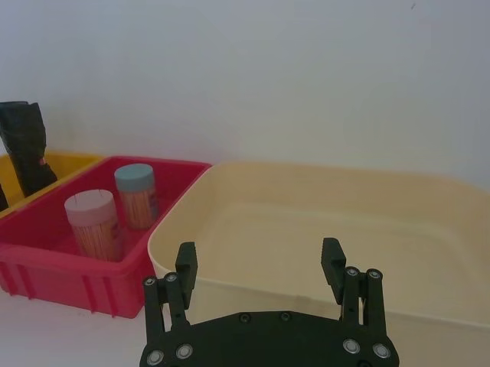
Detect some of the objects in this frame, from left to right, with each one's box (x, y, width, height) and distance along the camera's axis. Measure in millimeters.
- red plastic bin: [0, 157, 210, 161]; 272 mm
- yellow plastic bin: [0, 151, 103, 67]; 510 mm
- black plastic bag: [0, 101, 57, 95]; 414 mm
- toothpick container: [64, 190, 58, 71]; 323 mm
- toothpick container: [114, 164, 45, 65]; 391 mm
- beige plastic bin: [149, 162, 341, 205]; 427 mm

